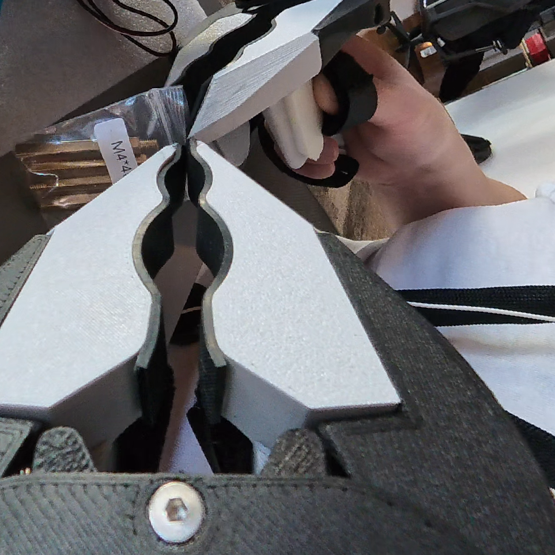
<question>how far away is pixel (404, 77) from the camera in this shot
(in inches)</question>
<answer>Around 9.7 in.</answer>
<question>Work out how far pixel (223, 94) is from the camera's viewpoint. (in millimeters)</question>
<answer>Around 150 mm.</answer>
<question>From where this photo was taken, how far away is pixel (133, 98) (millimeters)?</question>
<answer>Around 135 mm.</answer>
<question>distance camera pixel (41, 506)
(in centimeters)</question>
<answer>Around 5.2 cm.</answer>
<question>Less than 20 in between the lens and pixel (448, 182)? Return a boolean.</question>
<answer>True</answer>
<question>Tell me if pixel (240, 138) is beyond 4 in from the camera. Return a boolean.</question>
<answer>True</answer>
